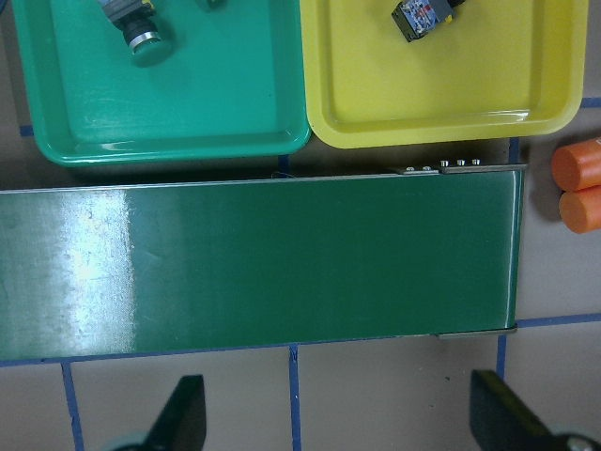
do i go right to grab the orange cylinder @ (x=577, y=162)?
Yes.
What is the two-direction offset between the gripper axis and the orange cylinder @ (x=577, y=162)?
Move the gripper 10.0 in to the right and 3.5 in up.
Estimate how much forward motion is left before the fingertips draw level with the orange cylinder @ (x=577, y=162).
The orange cylinder @ (x=577, y=162) is 10.8 in ahead.
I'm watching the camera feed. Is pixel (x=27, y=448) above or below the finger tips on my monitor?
In the photo, pixel (x=27, y=448) is below the finger tips.
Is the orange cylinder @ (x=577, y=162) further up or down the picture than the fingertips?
In the picture, the orange cylinder @ (x=577, y=162) appears further up.
